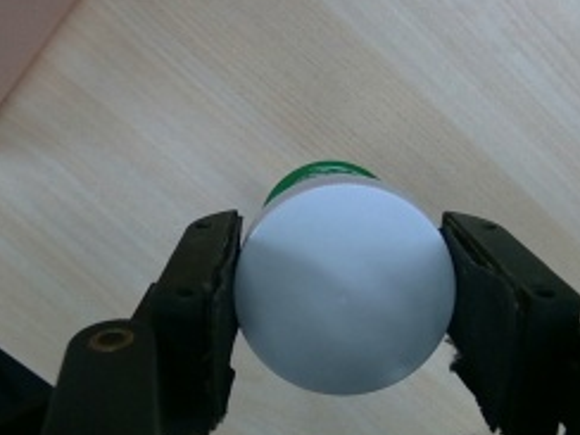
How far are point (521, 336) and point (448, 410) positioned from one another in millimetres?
172

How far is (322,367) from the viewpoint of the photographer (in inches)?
3.07

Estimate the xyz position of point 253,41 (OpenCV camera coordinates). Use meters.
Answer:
(-0.013, -0.064, 0.189)

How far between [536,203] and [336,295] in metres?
0.156

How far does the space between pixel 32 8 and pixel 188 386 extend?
0.142m

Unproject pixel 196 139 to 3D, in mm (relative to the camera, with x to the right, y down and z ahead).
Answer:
(-35, -30, 195)

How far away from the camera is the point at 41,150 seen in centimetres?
19.5

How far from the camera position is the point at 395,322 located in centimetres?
7.7

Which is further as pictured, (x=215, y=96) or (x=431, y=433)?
(x=431, y=433)

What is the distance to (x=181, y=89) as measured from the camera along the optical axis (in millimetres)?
192

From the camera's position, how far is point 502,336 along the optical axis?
7.0 centimetres

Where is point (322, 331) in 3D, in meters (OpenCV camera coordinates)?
(0.005, 0.017, 0.077)

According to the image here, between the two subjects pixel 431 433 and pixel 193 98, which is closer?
pixel 193 98

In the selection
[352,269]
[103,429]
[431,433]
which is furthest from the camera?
[431,433]

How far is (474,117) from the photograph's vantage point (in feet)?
0.640

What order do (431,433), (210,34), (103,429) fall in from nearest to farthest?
(103,429), (210,34), (431,433)

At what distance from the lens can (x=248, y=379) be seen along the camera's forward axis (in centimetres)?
21.7

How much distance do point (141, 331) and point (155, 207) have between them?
13.7 cm

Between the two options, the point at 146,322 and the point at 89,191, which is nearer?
the point at 146,322

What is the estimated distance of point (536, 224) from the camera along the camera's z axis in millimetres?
204

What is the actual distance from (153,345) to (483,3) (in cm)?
17.6

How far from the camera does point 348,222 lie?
7.5cm
